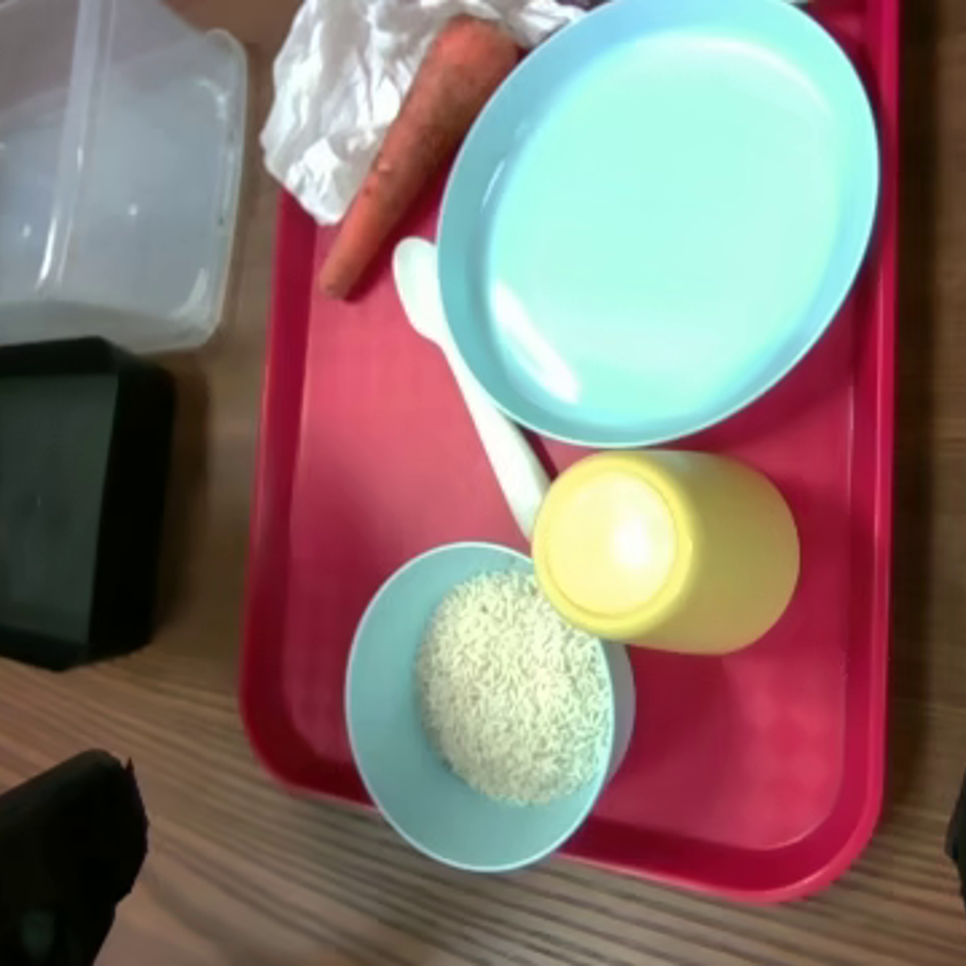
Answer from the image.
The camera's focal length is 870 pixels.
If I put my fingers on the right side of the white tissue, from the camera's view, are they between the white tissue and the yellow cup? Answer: Yes
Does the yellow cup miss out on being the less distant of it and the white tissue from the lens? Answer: No
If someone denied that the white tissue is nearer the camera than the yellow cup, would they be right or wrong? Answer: Right
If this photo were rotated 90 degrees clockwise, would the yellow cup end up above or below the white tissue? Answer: Below
